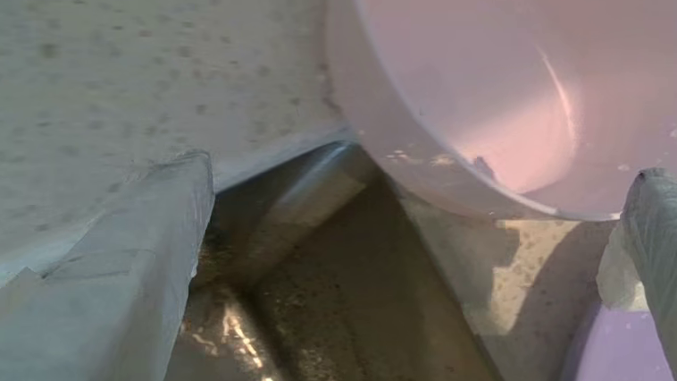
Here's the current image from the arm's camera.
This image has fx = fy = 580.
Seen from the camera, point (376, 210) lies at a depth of 21.1 cm.
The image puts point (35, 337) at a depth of 7.4 cm.
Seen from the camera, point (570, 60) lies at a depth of 21.2 cm.
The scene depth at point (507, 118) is 20.3 cm.
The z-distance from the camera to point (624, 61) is 20.1 cm.
